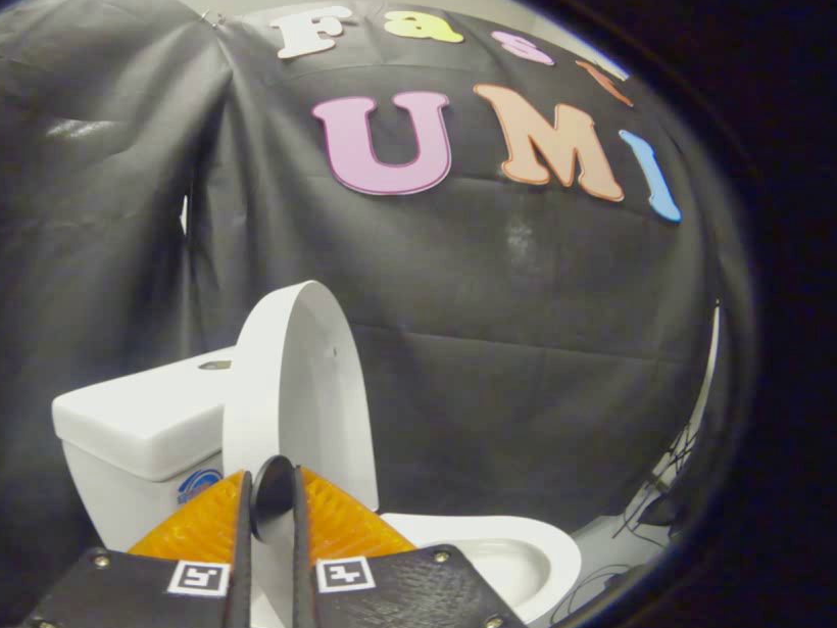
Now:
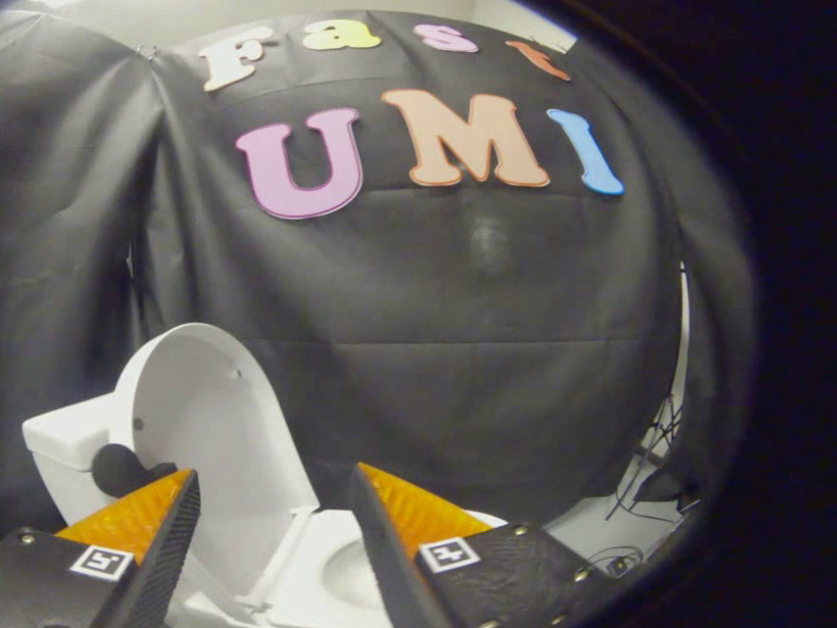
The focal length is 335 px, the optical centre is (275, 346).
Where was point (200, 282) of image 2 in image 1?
[261, 248]
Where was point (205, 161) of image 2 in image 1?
[274, 126]
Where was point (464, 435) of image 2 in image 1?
[518, 442]
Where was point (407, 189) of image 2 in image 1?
[495, 181]
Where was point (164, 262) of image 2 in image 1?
[225, 223]
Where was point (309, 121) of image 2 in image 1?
[396, 99]
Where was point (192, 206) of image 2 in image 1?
[259, 169]
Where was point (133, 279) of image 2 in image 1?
[186, 237]
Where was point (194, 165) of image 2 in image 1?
[262, 128]
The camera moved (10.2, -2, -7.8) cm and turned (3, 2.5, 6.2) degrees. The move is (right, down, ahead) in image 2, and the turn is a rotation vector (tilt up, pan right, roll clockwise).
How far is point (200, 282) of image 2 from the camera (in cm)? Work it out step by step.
Same point in image 1: (261, 248)
Lens distortion: too large to triangulate
Estimated depth ≈ 83.1 cm
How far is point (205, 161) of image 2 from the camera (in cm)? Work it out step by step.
Same point in image 1: (274, 126)
Lens distortion: too large to triangulate
Estimated depth ≈ 80.4 cm
